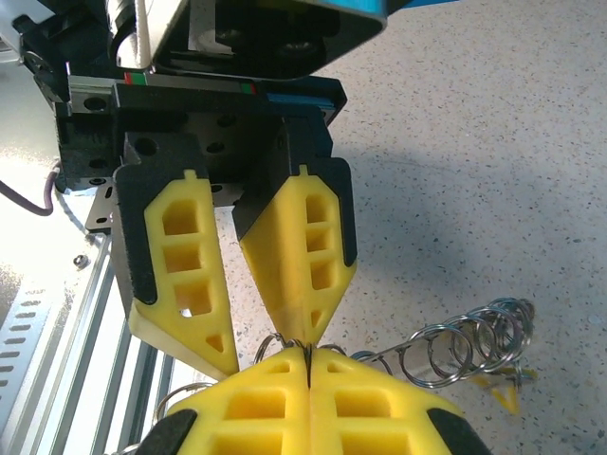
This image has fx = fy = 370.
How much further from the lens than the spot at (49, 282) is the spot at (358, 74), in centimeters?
11 cm.
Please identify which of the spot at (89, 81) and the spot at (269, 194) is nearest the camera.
The spot at (89, 81).
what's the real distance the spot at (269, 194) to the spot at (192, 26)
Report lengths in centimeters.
6 cm.
